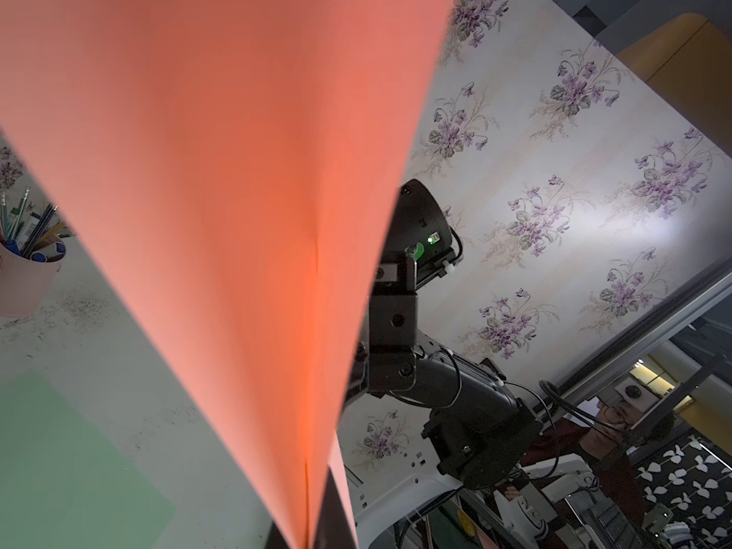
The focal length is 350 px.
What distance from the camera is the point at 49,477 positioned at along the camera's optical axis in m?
0.389

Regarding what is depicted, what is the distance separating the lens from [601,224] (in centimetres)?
73.9

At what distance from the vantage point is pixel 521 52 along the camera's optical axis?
2.281 ft

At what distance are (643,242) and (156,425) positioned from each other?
932mm

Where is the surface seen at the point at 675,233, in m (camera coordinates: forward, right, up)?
(0.731, 0.546, 0.068)

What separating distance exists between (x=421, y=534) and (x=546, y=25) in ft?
3.418

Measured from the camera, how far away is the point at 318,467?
6.8 centimetres

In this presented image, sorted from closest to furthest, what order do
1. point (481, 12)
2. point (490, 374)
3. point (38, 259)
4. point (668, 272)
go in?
point (490, 374), point (38, 259), point (481, 12), point (668, 272)

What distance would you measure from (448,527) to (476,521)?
250 mm

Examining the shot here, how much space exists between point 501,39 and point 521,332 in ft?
1.727

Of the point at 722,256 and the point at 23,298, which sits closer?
the point at 23,298

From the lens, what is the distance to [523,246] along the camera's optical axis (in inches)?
29.81

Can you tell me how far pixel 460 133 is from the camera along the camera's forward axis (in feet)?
2.386

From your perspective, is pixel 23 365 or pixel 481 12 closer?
pixel 23 365

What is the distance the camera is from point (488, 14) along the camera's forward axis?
27.03 inches

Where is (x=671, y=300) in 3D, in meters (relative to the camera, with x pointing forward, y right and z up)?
(0.741, 0.549, -0.046)

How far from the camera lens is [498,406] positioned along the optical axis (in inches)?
16.81

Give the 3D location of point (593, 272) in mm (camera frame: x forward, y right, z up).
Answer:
(755, 426, 2)

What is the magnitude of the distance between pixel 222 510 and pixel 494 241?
26.92 inches

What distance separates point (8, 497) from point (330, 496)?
52.8 centimetres

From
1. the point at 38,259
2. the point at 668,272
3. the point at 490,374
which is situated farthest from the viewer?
the point at 668,272

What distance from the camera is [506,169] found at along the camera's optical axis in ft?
2.407
